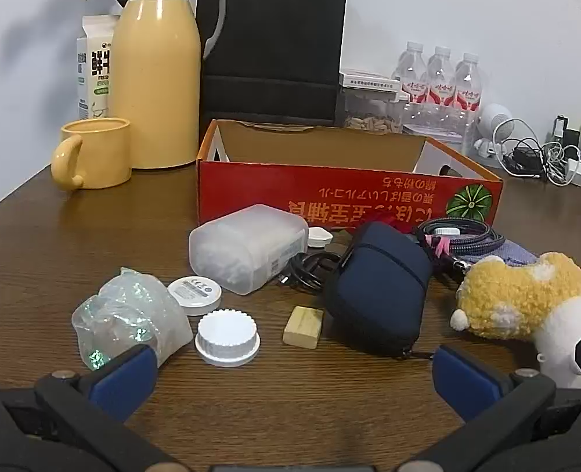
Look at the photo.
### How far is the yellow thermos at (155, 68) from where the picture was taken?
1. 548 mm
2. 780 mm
1. 548 mm

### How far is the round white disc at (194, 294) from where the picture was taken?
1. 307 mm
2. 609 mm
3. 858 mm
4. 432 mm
1. 307 mm

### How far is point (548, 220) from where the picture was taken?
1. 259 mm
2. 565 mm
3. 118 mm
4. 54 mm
2. 565 mm

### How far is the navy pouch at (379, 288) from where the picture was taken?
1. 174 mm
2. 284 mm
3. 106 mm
2. 284 mm

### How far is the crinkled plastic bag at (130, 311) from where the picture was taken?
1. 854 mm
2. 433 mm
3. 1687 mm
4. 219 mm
4. 219 mm

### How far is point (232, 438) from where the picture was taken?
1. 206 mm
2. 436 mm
1. 206 mm

